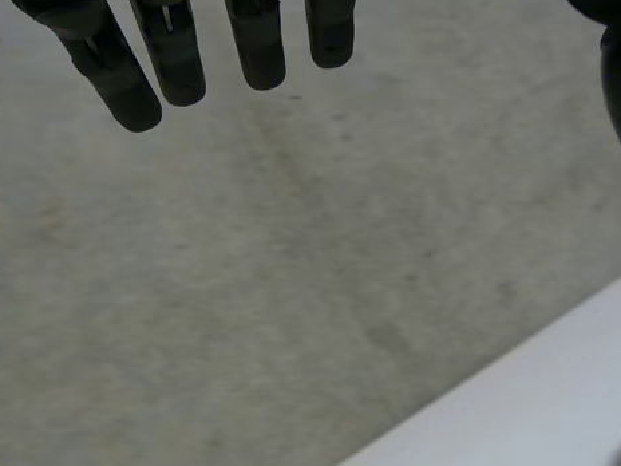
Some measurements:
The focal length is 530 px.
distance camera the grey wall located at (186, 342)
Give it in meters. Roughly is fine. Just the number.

0.61

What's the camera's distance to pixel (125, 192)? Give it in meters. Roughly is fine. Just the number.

0.63

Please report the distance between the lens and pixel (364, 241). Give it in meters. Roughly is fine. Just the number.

0.67

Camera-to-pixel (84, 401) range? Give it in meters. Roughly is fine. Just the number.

0.58

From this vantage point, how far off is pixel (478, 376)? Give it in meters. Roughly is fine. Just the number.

0.65

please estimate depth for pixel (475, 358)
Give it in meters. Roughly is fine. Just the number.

0.67

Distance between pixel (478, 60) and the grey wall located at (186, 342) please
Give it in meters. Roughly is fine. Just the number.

0.55

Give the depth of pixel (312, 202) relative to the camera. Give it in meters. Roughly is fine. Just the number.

0.66

